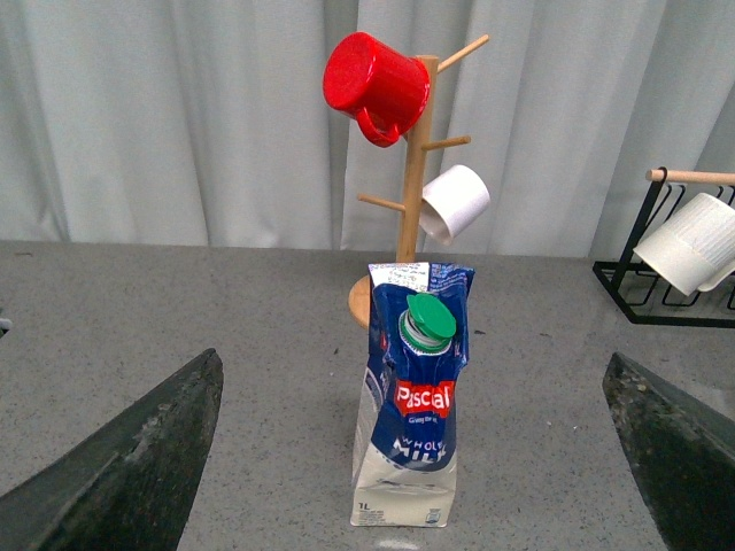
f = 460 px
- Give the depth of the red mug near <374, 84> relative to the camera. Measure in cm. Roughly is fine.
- approximately 38cm
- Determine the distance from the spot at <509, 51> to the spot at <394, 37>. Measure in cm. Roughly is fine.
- approximately 14cm
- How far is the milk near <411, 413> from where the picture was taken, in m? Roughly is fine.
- approximately 0.25m
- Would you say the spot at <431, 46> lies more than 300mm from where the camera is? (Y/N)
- Y
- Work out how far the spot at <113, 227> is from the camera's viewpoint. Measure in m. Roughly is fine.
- approximately 0.67m
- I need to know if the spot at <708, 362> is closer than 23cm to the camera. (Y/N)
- N
